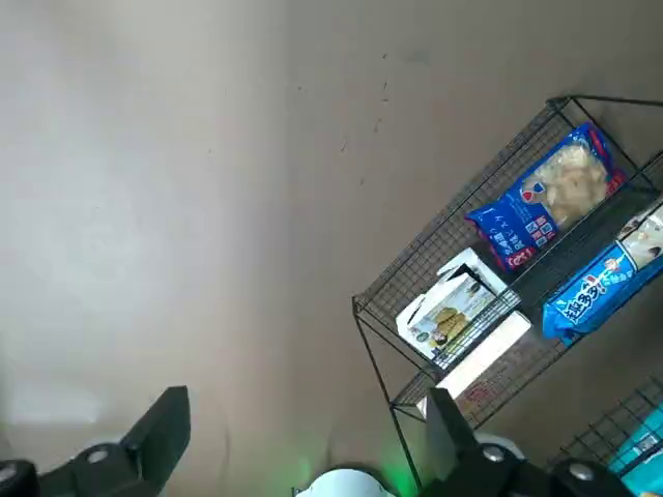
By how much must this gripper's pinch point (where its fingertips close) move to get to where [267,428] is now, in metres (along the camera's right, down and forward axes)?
(-0.104, 0.253, 0.535)

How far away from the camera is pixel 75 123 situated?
57.3 cm

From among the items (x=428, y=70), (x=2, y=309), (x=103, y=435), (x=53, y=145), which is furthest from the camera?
(x=103, y=435)

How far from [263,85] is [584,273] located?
45.6cm

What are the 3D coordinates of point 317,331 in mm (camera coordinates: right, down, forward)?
(-24, 130, 640)

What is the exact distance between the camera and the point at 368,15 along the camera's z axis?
20.61 inches

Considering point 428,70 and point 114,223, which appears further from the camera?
point 114,223

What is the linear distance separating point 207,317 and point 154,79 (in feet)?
1.180

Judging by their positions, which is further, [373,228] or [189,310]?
[189,310]

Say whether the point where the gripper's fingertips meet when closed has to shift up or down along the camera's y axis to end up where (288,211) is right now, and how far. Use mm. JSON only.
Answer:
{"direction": "up", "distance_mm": 112}

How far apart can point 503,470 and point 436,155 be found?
0.521 meters

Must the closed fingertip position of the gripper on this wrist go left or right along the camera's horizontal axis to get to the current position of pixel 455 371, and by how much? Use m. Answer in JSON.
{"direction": "right", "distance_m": 0.142}

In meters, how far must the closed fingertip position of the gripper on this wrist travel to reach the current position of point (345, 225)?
0.450

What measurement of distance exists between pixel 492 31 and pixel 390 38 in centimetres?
13.4

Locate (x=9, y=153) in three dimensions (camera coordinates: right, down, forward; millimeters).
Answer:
(-476, -142, 586)

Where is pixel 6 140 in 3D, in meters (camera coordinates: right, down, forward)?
(-0.476, -0.161, 0.582)

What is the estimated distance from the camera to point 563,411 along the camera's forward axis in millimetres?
662

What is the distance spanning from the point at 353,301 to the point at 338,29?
1.267 ft

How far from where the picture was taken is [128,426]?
0.701 m

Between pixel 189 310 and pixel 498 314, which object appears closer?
pixel 498 314

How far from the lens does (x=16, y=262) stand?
2.065 feet

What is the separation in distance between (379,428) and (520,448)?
0.245 meters

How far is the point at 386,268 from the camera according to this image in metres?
0.609

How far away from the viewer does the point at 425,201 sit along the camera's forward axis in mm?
582

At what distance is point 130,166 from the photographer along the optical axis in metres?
0.586

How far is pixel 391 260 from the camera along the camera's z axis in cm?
60.6

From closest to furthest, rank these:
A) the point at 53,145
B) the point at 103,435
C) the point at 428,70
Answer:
the point at 428,70 < the point at 53,145 < the point at 103,435
